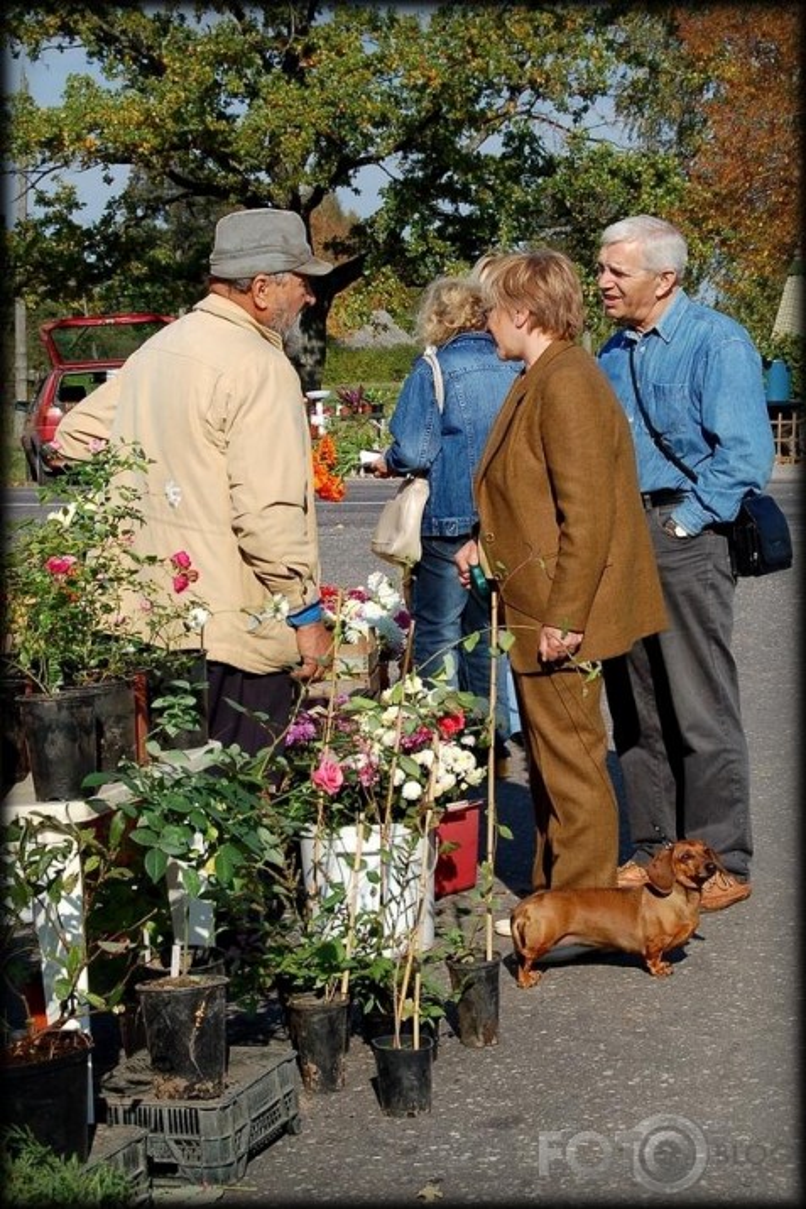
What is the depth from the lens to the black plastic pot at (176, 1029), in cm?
690.8
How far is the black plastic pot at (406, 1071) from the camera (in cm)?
748.2
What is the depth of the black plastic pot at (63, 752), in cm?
705.3
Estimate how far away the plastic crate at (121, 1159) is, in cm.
652.5
